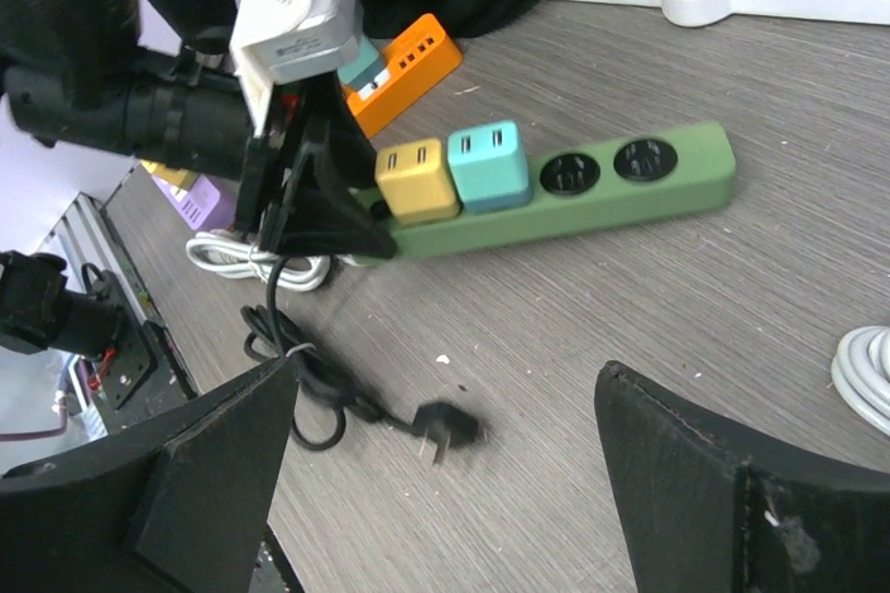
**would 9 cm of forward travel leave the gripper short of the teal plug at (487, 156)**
yes

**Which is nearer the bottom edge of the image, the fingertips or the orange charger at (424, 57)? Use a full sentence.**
The fingertips are closer to the bottom edge than the orange charger at (424, 57).

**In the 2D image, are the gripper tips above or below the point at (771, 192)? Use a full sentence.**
In the 2D image, the gripper tips are below the point at (771, 192).

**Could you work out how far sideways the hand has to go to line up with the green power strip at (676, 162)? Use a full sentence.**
Taken left-right from the claw, the green power strip at (676, 162) is located 13.1 cm right.

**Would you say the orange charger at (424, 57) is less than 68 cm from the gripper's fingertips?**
yes

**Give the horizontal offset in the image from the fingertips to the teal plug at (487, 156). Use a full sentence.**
The left/right displacement of the teal plug at (487, 156) relative to the tool tip is 2.2 cm right.

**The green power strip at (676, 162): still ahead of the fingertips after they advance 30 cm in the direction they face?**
no

